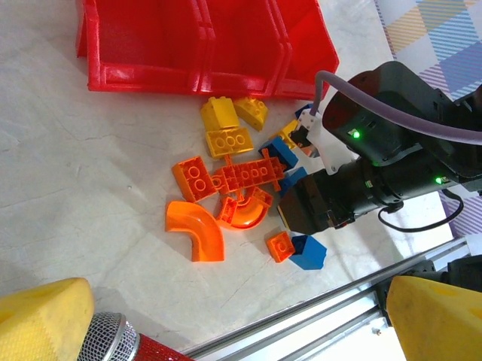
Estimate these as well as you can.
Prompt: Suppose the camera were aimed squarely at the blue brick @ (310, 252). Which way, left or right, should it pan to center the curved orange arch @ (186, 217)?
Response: Left

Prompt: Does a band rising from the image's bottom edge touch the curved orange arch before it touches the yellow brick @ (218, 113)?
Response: Yes

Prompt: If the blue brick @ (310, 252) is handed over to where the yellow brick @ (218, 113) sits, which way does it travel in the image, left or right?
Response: Left

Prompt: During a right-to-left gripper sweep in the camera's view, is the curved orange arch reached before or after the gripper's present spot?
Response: After

